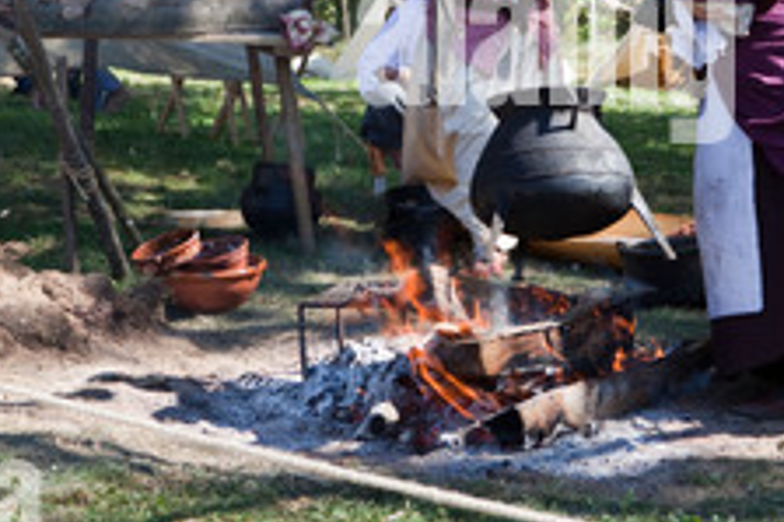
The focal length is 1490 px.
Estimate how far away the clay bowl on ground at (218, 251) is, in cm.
560.9
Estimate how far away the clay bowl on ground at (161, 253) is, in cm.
560.2
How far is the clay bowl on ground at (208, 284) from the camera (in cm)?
557.0
